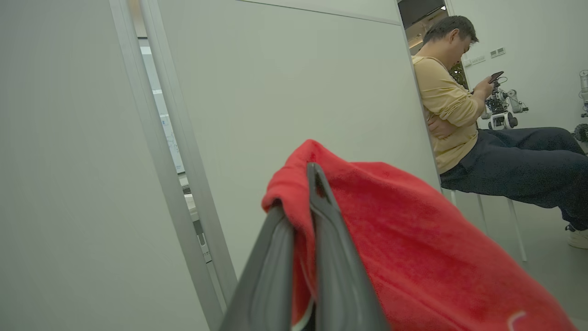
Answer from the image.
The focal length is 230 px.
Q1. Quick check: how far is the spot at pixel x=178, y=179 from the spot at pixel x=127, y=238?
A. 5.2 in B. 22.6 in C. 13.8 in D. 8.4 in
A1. A

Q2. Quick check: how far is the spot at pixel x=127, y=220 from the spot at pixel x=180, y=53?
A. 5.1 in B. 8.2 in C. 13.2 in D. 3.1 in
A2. C

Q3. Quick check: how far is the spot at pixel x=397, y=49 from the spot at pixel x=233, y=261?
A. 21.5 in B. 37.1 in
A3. B

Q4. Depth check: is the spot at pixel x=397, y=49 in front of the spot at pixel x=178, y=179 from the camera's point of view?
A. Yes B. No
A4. B

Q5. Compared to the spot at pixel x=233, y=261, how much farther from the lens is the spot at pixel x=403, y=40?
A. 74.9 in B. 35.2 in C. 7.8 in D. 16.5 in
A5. D

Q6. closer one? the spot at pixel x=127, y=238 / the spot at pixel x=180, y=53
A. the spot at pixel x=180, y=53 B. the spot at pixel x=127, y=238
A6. B

